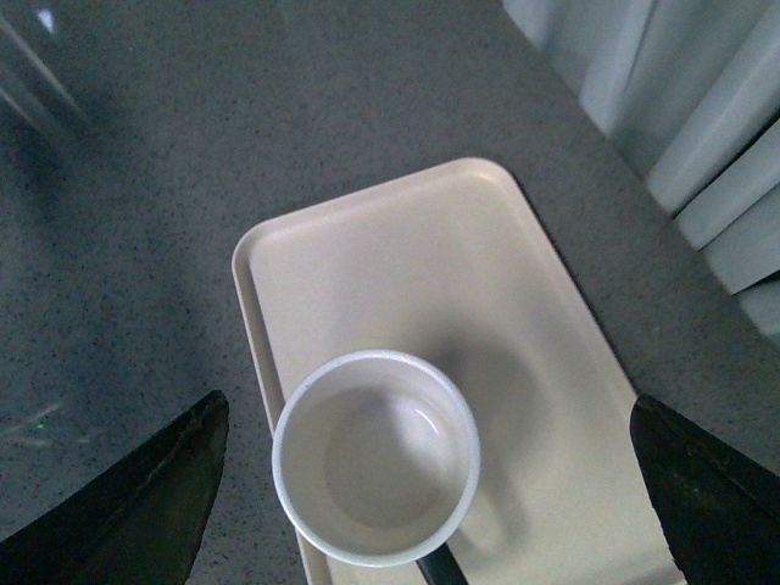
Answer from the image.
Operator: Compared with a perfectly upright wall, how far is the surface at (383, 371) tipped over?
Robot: about 0 deg
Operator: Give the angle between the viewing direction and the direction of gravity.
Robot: about 26 deg
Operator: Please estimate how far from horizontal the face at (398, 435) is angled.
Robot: about 0 deg
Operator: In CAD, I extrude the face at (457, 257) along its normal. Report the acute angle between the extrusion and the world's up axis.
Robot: about 1 deg
